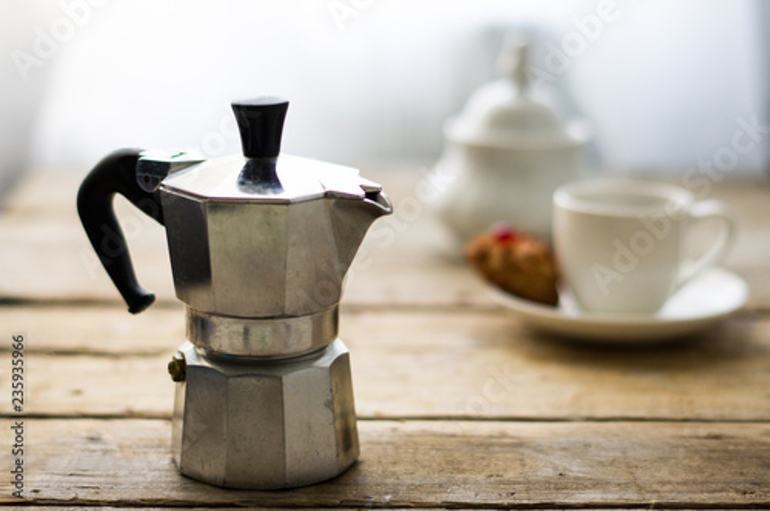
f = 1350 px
Out of the sugar bowl lid at pixel (510, 110) and the spot at pixel (202, 410), closest to the camera is the spot at pixel (202, 410).
Out of the white porcelain cup at pixel (630, 242) and the italian coffee maker at pixel (247, 297), closest to the camera is the italian coffee maker.
Out of the coffee maker lid at pixel (267, 165) and the white sugar bowl at pixel (507, 156), closest to the camera is the coffee maker lid.
Out of the spot at pixel (472, 207) and the spot at pixel (385, 399), closest to the camera is the spot at pixel (385, 399).
Relative to the camera, the white saucer at pixel (641, 327) sits at a depth of 29.2 in.
The real-world distance between the white sugar bowl at pixel (507, 156) and the italian coffee maker at pixel (247, 297) is approximately 13.7 in.
